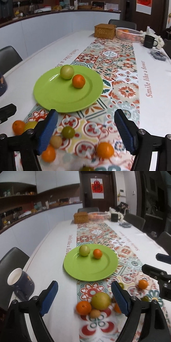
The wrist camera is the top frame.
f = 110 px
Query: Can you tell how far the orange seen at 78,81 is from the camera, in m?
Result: The range from the camera to the orange seen at 78,81 is 0.315 meters.
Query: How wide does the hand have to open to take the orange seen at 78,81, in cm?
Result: The width across the orange seen at 78,81 works out to 4.1 centimeters.
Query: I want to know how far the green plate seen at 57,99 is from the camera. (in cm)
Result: The green plate seen at 57,99 appears at a camera distance of 29.4 centimeters.
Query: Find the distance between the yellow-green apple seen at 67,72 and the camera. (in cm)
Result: Relative to the camera, the yellow-green apple seen at 67,72 sits at a depth of 34.1 centimeters.
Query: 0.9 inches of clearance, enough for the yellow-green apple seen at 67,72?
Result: no
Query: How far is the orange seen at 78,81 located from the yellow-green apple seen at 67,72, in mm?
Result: From the orange seen at 78,81 to the yellow-green apple seen at 67,72 it is 56 millimeters.
